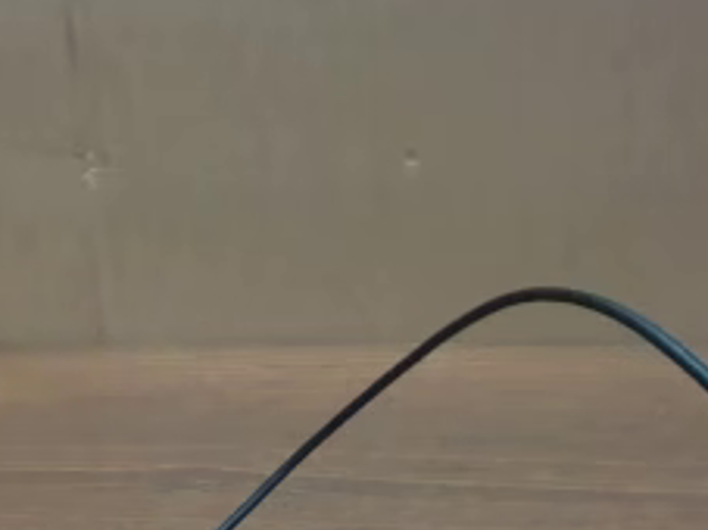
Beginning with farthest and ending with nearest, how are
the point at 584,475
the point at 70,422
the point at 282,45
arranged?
1. the point at 282,45
2. the point at 70,422
3. the point at 584,475

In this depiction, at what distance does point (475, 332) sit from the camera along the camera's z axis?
0.63 m

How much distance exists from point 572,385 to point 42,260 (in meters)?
0.32

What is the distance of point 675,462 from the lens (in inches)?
19.55

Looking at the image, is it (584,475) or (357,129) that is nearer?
(584,475)

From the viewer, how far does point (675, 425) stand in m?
0.53

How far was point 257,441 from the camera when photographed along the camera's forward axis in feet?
1.70

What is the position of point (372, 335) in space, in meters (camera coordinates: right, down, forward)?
(0.010, 0.044, 0.631)

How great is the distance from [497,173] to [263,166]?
0.434ft

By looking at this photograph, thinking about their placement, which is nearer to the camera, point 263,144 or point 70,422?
point 70,422

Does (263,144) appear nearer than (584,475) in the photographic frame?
No

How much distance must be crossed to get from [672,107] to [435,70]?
0.13 metres

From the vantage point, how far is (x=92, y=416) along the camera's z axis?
1.786ft

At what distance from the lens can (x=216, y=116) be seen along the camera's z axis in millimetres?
592

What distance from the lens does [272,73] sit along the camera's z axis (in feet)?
1.92

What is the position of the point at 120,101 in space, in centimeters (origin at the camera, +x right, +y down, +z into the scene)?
(-13.7, -9.5, 58.9)

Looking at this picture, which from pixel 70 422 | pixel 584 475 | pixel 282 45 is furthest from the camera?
pixel 282 45

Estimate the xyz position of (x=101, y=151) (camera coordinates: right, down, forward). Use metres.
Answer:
(-0.151, -0.068, 0.599)

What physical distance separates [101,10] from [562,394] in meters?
0.33

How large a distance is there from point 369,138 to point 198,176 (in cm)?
10.2

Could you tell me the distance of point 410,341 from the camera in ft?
2.07

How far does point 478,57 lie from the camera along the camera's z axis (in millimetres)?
581

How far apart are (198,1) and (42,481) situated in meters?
0.28
